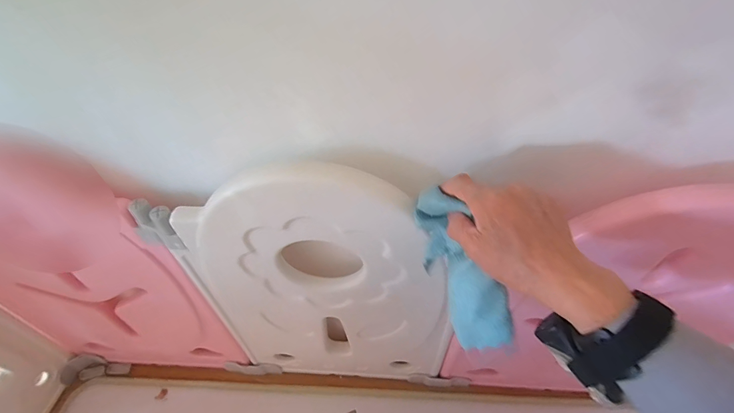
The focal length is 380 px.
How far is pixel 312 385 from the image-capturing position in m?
0.80

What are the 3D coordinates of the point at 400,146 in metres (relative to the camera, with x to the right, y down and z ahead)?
(0.038, -0.067, 0.426)

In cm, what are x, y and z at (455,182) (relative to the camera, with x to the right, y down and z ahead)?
(8.3, -2.2, 35.2)

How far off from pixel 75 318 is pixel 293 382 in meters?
0.43

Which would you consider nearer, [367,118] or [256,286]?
[367,118]

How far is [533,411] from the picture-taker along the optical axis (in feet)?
2.47

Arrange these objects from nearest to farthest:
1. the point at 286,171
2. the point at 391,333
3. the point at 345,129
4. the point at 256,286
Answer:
the point at 286,171 → the point at 345,129 → the point at 256,286 → the point at 391,333

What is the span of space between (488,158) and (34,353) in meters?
0.93

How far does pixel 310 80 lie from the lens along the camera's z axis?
424mm

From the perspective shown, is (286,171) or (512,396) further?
(512,396)

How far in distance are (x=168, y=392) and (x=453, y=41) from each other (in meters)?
0.86

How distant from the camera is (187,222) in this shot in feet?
1.46

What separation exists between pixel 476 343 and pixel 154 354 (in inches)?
29.63

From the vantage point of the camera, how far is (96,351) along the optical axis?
807mm

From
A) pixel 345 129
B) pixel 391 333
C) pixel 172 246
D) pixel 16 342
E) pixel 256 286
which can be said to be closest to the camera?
pixel 345 129

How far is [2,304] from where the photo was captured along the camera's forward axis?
660 mm

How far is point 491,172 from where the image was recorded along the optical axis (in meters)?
0.42

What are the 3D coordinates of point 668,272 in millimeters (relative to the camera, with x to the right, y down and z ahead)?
(352, 77, 439)

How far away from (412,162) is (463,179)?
3.61 inches

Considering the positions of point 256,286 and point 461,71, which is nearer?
point 461,71

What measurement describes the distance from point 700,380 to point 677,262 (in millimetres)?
248

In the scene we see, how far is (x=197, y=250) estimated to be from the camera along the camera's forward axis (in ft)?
1.60

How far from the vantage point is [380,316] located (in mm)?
595
